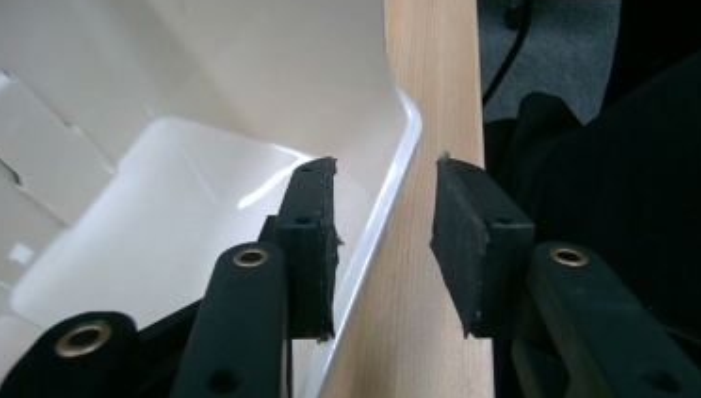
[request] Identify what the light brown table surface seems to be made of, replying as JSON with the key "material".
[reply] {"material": "wood"}
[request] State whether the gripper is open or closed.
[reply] The gripper is open.
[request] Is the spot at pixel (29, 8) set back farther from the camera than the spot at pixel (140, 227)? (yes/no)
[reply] No
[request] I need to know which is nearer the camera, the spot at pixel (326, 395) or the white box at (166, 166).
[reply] The spot at pixel (326, 395)
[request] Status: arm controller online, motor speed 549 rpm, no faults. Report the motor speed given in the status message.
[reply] The motor speed is 549 rpm.
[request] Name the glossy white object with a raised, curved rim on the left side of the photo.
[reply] a white plastic bin
